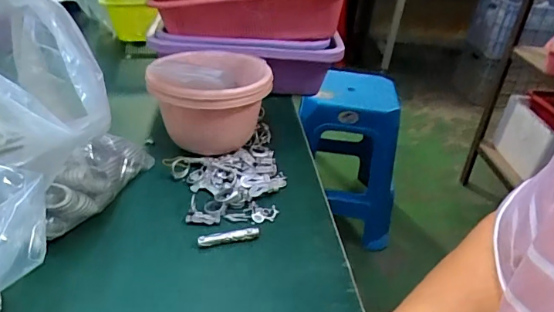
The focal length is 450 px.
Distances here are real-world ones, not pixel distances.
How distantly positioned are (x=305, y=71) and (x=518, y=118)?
3.485 ft

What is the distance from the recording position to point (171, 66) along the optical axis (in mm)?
509

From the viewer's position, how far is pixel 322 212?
49.6 centimetres

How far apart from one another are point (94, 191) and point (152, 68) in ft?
0.526

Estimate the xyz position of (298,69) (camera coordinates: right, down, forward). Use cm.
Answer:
(3.2, -13.1, 68.8)

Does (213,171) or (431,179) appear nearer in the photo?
(213,171)

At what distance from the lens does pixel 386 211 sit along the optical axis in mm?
1429

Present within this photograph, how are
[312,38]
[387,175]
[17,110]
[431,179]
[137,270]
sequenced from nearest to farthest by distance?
[17,110] → [137,270] → [312,38] → [387,175] → [431,179]

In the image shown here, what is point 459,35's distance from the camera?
7.579 feet

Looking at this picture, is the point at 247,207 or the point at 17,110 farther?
the point at 247,207

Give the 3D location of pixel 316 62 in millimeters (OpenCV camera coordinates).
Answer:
(59, -141, 678)

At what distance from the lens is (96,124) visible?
1.073 ft

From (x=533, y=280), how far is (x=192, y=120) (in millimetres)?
386

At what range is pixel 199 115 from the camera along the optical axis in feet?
1.680

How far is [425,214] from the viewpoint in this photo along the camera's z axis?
1.585 meters

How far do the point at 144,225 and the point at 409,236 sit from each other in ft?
3.853

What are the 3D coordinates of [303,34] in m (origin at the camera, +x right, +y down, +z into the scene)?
(0.039, -0.178, 0.662)

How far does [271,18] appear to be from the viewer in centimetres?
63.8

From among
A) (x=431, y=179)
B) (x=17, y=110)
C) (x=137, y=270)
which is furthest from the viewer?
(x=431, y=179)

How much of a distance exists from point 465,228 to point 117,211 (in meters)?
1.357

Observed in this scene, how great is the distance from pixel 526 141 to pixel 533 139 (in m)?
0.020

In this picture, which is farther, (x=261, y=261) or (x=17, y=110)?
(x=261, y=261)

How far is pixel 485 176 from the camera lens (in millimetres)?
1717
